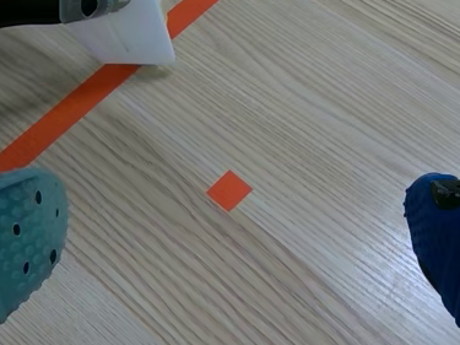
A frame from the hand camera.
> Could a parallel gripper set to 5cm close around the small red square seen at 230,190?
yes
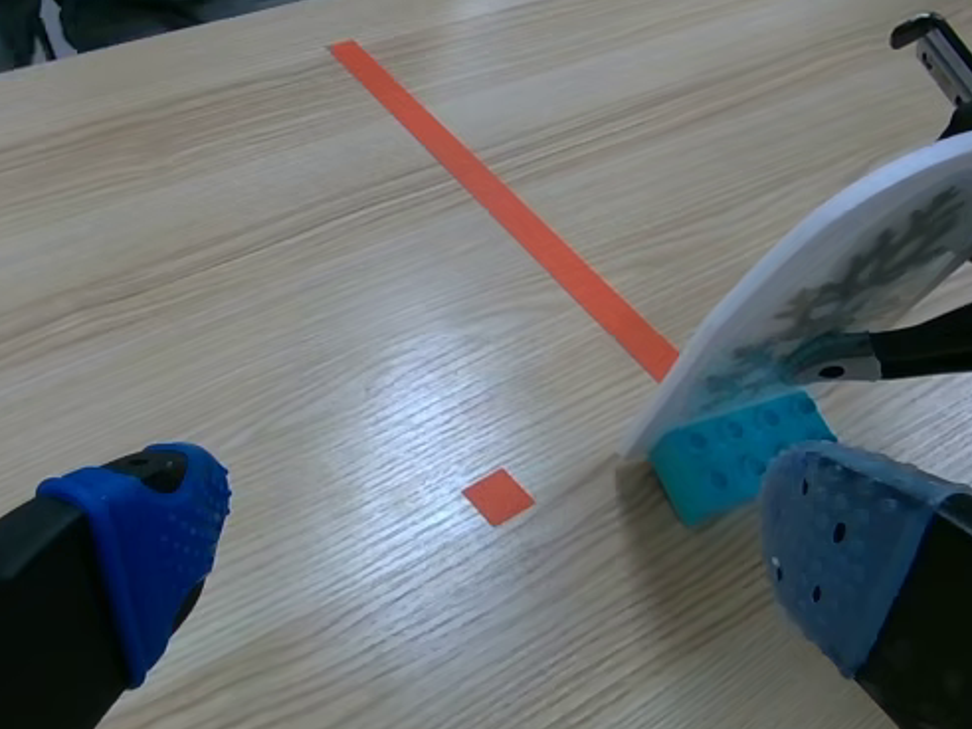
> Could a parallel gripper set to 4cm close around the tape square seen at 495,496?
yes
